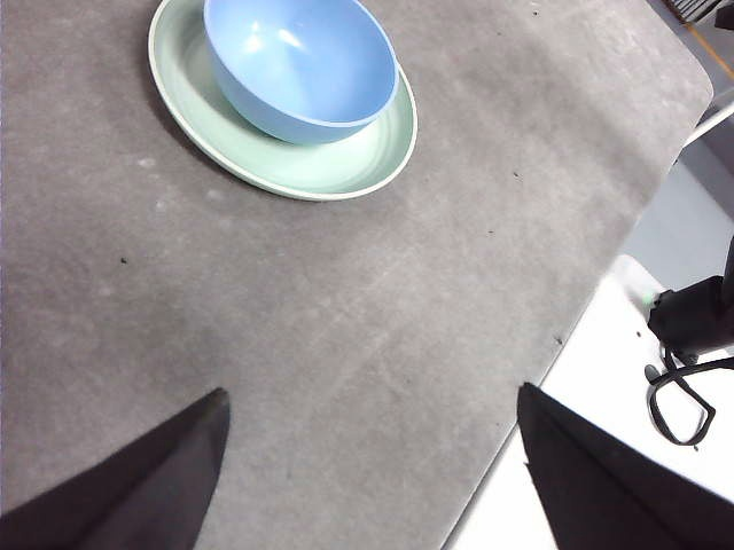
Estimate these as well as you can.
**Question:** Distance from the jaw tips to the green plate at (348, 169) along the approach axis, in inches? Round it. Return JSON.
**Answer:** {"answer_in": 12}

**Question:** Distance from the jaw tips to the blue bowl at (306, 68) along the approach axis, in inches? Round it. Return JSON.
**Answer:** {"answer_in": 14}

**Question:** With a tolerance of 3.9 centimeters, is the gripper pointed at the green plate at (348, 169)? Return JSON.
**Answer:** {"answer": true}

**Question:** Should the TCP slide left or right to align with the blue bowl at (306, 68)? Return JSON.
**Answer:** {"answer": "left"}

